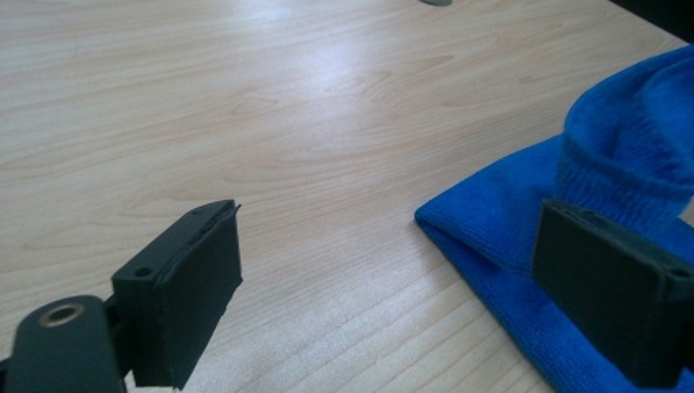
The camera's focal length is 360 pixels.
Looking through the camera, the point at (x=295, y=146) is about 8.8 in away.
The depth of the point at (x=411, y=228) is 7.8 in.
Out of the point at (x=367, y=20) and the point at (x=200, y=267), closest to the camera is the point at (x=200, y=267).
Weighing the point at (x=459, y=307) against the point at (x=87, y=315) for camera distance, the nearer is the point at (x=87, y=315).
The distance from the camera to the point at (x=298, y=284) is 6.7 in.
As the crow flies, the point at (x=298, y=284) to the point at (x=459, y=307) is 3.1 in.
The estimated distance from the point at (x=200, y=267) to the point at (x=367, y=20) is 12.6 in.
